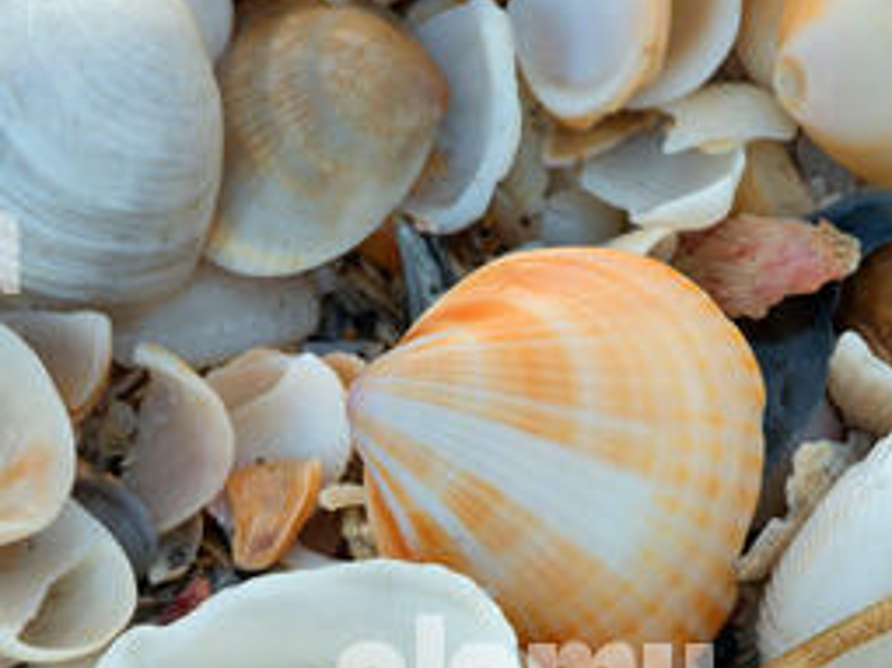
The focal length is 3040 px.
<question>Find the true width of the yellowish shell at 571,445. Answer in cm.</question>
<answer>3.8 centimeters</answer>
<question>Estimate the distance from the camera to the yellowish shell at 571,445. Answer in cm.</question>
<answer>29.5 centimeters</answer>
